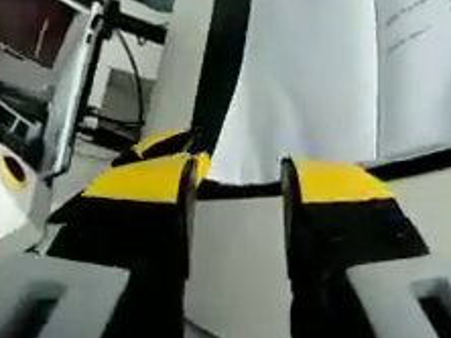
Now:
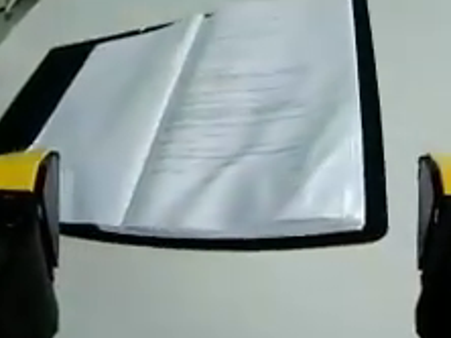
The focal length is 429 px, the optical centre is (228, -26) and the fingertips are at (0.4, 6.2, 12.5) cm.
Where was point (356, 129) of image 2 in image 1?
out of view
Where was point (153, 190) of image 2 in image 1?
[403, 78]
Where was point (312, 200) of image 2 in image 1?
out of view
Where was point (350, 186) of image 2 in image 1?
out of view
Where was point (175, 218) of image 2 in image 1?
out of view
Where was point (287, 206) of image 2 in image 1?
out of view
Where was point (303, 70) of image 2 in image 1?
out of view
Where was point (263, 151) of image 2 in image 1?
out of view
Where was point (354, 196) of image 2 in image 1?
out of view
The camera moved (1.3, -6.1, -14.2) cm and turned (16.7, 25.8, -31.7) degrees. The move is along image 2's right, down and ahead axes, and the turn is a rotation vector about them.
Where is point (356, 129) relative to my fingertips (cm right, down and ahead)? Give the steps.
In image 1: out of view, so can't triangulate
Estimated depth: about 29.5 cm
Right of the camera: about 9.5 cm
Down from the camera: about 11.5 cm
From the fingertips = (right, down, depth) - fingertips = (9.5, 11.5, 29.5) - (0.4, 6.2, 12.5) = (9.1, 5.3, 17.0) cm
If I closed now, would that point be between the fingertips? no
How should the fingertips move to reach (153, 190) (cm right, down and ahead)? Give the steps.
In image 1: (403, 78)
Lens distortion: too large to triangulate
Estimated depth: about 31.4 cm
Right of the camera: about -6.1 cm
Down from the camera: about 17.5 cm
From the fingertips = (right, down, depth) - fingertips = (-6.1, 17.5, 31.4) - (0.4, 6.2, 12.5) = (-6.5, 11.3, 18.9) cm
If I closed now, would that point be between the fingertips? no
